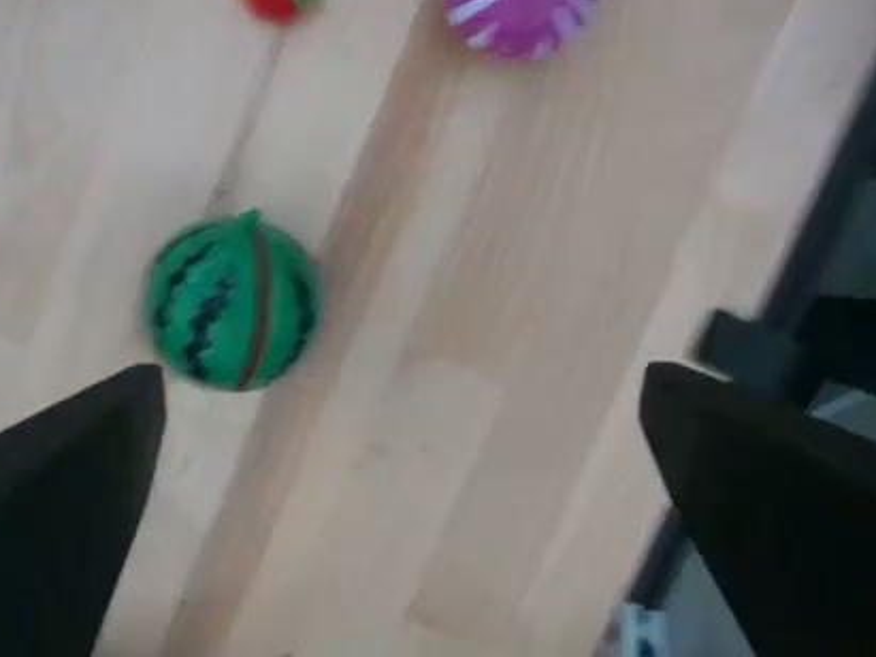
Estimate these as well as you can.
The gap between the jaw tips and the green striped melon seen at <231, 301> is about 0.12m.
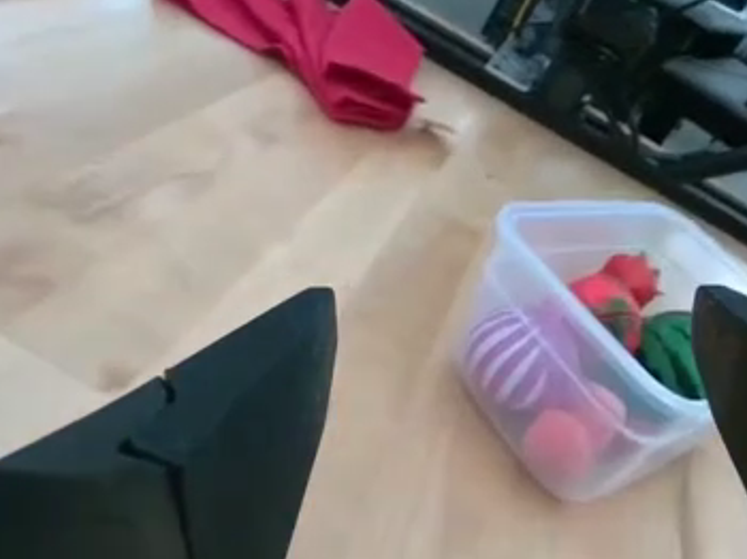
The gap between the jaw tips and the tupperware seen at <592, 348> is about 0.17m.
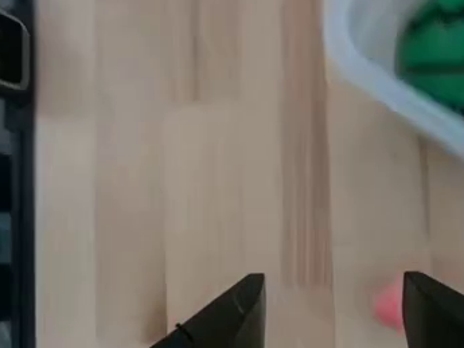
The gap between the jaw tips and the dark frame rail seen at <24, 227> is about 0.22m.
